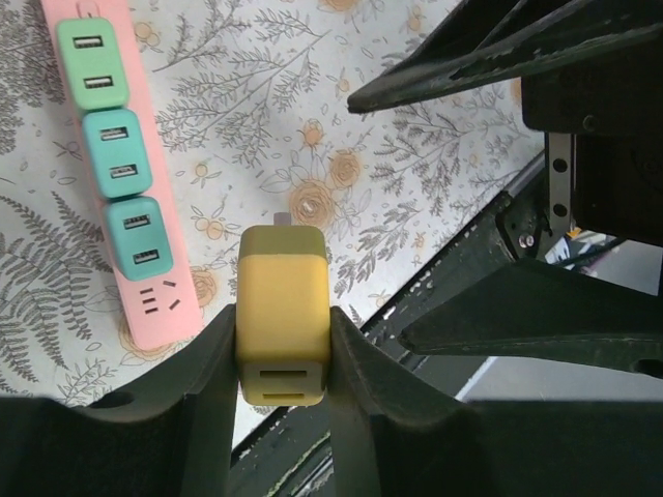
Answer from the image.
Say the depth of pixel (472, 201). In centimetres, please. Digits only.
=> 42.9
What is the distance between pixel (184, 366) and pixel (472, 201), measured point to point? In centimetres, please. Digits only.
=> 38.3
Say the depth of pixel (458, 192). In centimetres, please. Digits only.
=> 41.9
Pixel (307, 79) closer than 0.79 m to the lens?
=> Yes
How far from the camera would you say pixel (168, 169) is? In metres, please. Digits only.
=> 0.286
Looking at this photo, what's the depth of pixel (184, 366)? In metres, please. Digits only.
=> 0.087
